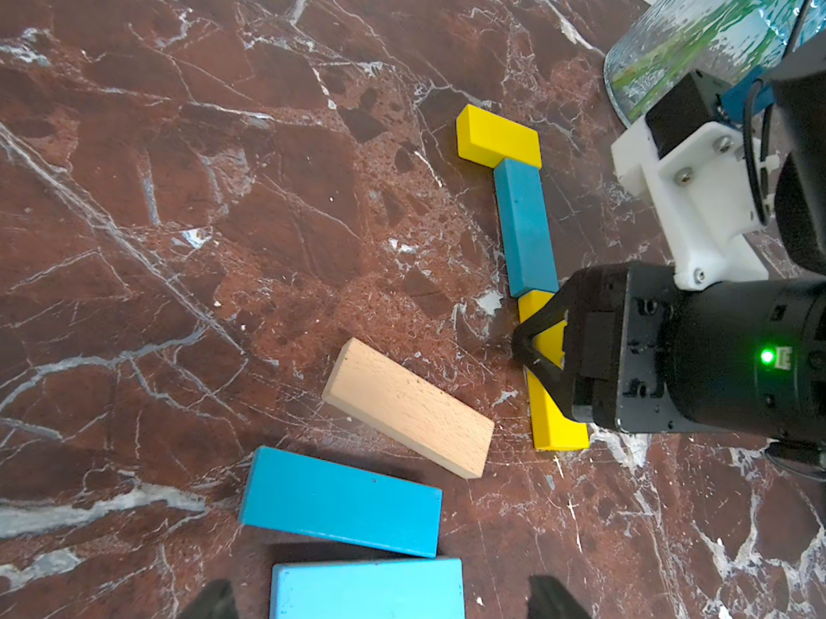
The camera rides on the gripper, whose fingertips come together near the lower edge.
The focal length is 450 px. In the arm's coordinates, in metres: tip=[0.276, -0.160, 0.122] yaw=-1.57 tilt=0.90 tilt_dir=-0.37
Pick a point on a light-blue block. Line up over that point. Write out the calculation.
Light-blue block: pixel (366, 605)
Going straight down, the gripper lands at: (274, 562)
Error right in the picture ≈ 0.039 m
Error up in the picture ≈ -0.016 m
Picture right, in the arm's axes = (cos(yaw), sin(yaw)) = (cos(-1.57), sin(-1.57)) = (0.001, -1.000)
Picture up, in the arm's axes = (-sin(yaw), cos(yaw)) = (1.000, 0.001)
Move = error right × picture right + error up × picture up = 0.039 × (0.001, -1.000) + (-0.016) × (1.000, 0.001) = (-0.016, -0.039) m
Goal = tip + move = (0.276, -0.160) + (-0.016, -0.039) = (0.260, -0.199) m
Distance to move = √((-0.016)² + (-0.039)²) = 0.042 m
Already lined up (within 0.02 m)? 0.042 ≥ 0.02, so no
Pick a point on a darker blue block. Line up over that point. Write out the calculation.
Darker blue block: pixel (341, 502)
Going straight down, the gripper lands at: (274, 562)
Error right in the picture ≈ 0.026 m
Error up in the picture ≈ 0.022 m
Picture right, in the arm's axes = (cos(yaw), sin(yaw)) = (cos(-1.57), sin(-1.57)) = (0.001, -1.000)
Picture up, in the arm's axes = (-sin(yaw), cos(yaw)) = (1.000, 0.001)
Move = error right × picture right + error up × picture up = 0.026 × (0.001, -1.000) + 0.022 × (1.000, 0.001) = (0.022, -0.026) m
Goal = tip + move = (0.276, -0.160) + (0.022, -0.026) = (0.298, -0.186) m
Distance to move = √(0.022² + (-0.026)²) = 0.034 m
Already lined up (within 0.02 m)? 0.034 ≥ 0.02, so no
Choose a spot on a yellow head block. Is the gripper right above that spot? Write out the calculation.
Yellow head block: pixel (499, 134)
Going straight down, the gripper lands at: (274, 562)
Error right in the picture ≈ 0.129 m
Error up in the picture ≈ 0.248 m
Picture right, in the arm's axes = (cos(yaw), sin(yaw)) = (cos(-1.57), sin(-1.57)) = (0.001, -1.000)
Picture up, in the arm's axes = (-sin(yaw), cos(yaw)) = (1.000, 0.001)
Move = error right × picture right + error up × picture up = 0.129 × (0.001, -1.000) + 0.248 × (1.000, 0.001) = (0.248, -0.129) m
Goal = tip + move = (0.276, -0.160) + (0.248, -0.129) = (0.524, -0.289) m
Distance to move = √(0.248² + (-0.129)²) = 0.280 m
Lined up (within 0.02 m)? 0.280 ≥ 0.02, so no
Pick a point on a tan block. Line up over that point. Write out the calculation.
Tan block: pixel (410, 406)
Going straight down, the gripper lands at: (274, 562)
Error right in the picture ≈ 0.060 m
Error up in the picture ≈ 0.065 m
Picture right, in the arm's axes = (cos(yaw), sin(yaw)) = (cos(-1.57), sin(-1.57)) = (0.001, -1.000)
Picture up, in the arm's axes = (-sin(yaw), cos(yaw)) = (1.000, 0.001)
Move = error right × picture right + error up × picture up = 0.060 × (0.001, -1.000) + 0.065 × (1.000, 0.001) = (0.065, -0.060) m
Goal = tip + move = (0.276, -0.160) + (0.065, -0.060) = (0.341, -0.220) m
Distance to move = √(0.065² + (-0.060)²) = 0.088 m
Already lined up (within 0.02 m)? 0.088 ≥ 0.02, so no
